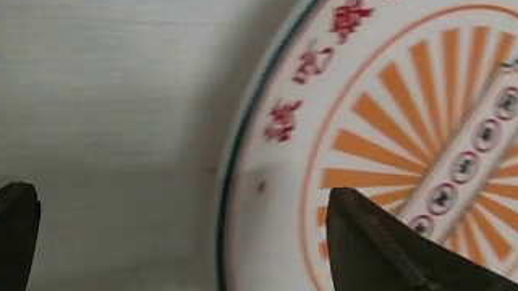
Along where the gripper points, the separation between its tips and the white plate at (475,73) is 0.06 m.
The lateral shift required before the jaws line up with the white plate is 0.09 m right.
